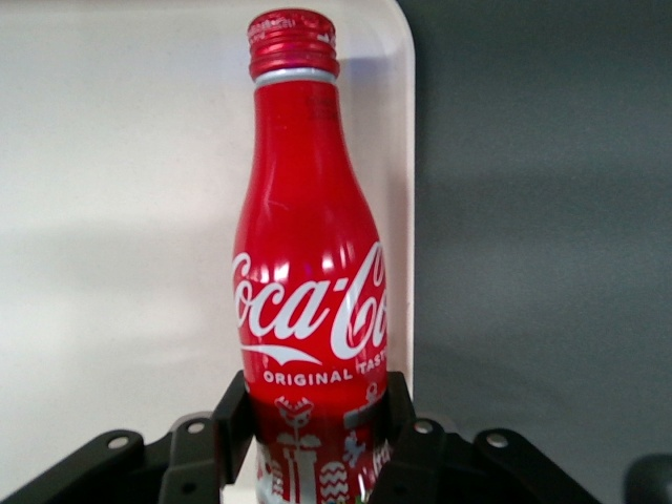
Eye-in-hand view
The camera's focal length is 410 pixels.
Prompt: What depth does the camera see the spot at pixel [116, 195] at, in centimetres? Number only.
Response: 17.9

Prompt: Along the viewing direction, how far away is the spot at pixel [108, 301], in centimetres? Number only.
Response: 18.8

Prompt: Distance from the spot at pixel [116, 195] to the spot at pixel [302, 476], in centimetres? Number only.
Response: 14.0

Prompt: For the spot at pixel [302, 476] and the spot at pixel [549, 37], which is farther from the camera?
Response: spot at pixel [549, 37]

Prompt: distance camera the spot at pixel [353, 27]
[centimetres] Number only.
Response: 16.4

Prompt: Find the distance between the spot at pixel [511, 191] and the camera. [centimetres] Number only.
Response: 17.6

